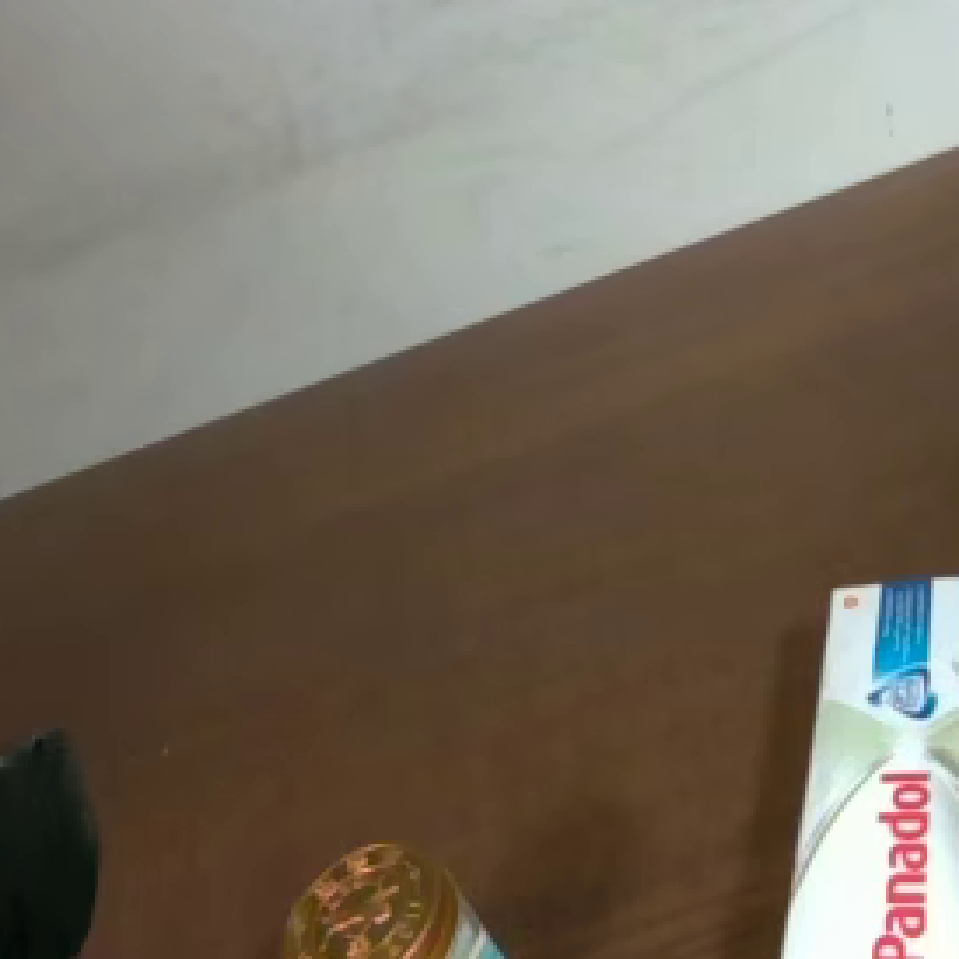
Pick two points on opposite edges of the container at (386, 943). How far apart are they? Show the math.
Physical span ≈ 4.2 cm
Edges: (288, 925), (481, 925)
Span in pixels = 481 − 288 = 193 px
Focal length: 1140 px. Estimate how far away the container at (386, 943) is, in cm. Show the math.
Distance from the camera = focal length × physical span / span in pixels = 1140 × 4.2 / 193 = 24.8 cm
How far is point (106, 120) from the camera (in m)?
0.57
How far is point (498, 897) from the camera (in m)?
0.30
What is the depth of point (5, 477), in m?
0.66
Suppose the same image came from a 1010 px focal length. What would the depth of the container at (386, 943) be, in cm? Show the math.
Distance from the camera = focal length × physical span / span in pixels = 1010 × 4.2 / 193 = 22.0 cm
